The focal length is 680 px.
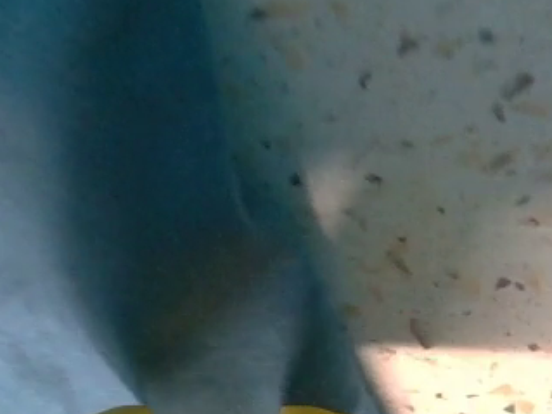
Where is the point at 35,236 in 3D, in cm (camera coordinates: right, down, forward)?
(-3.4, 0.4, 9.3)

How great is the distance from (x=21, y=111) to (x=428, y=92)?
1.92 inches

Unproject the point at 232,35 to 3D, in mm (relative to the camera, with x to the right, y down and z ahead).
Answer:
(-5, -20, 77)

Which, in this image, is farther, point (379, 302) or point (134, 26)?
point (379, 302)

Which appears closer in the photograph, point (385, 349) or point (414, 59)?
point (414, 59)

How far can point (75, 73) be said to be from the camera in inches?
3.05

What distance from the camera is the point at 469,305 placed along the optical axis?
9.6cm

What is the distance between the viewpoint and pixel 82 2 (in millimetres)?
73

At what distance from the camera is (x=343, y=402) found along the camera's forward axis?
0.105 meters

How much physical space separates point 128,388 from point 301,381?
2.8 centimetres

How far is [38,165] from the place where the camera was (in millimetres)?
86

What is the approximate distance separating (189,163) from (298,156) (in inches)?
0.53

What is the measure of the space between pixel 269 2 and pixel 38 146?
1.35 inches

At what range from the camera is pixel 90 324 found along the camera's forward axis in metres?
0.099

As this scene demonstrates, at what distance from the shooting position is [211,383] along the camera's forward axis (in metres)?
0.097

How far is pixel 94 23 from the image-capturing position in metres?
0.074

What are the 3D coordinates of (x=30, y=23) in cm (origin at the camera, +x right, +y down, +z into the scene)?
(-2.8, -2.1, 7.5)

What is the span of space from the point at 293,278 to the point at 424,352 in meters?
0.025

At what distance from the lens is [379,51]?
0.075 meters
